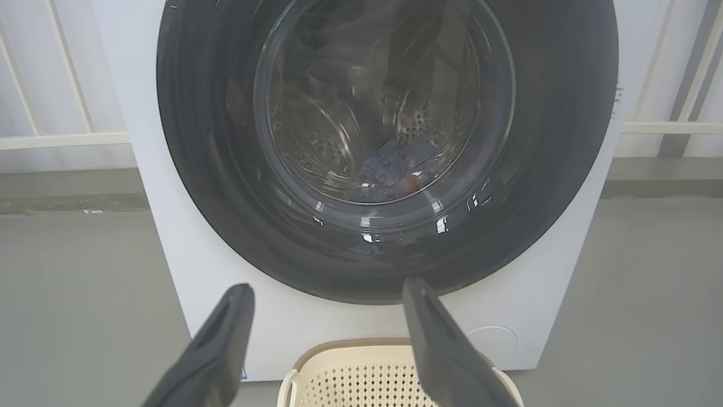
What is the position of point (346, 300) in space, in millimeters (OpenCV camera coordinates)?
(-19, 129, 486)

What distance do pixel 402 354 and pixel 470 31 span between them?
1.407ft

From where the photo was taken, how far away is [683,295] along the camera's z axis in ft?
2.751

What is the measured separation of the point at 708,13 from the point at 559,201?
1266mm

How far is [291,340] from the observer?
56.1cm

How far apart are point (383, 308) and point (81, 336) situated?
0.618 metres

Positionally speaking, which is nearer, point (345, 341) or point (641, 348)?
point (345, 341)

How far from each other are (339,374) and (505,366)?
287 mm

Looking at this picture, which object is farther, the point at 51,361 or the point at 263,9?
the point at 51,361

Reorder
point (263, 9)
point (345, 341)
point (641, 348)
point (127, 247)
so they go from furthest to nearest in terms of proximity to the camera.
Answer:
point (127, 247), point (641, 348), point (345, 341), point (263, 9)

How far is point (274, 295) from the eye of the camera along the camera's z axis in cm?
52.1

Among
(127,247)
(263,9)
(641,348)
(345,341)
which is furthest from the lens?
(127,247)

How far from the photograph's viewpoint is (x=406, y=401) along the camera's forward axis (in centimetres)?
56.5

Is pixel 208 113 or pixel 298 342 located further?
pixel 298 342

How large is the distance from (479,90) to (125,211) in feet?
3.668

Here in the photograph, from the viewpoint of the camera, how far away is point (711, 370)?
2.116 feet

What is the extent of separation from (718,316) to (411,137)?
0.811 metres

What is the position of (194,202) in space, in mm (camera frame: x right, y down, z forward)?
(-193, 0, 421)

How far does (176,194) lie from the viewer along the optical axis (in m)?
0.447

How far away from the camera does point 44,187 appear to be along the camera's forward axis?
1.052 meters

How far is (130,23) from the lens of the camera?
0.362m

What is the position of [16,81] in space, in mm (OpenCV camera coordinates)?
(-950, -339, 950)

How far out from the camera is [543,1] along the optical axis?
36.1cm
